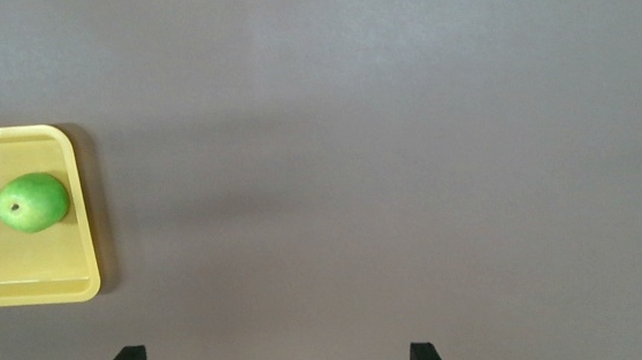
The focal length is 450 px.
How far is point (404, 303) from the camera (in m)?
0.684
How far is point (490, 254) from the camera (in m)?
0.659
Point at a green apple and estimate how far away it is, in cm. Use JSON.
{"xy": [31, 203], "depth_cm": 58.3}
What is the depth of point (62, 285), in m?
0.675
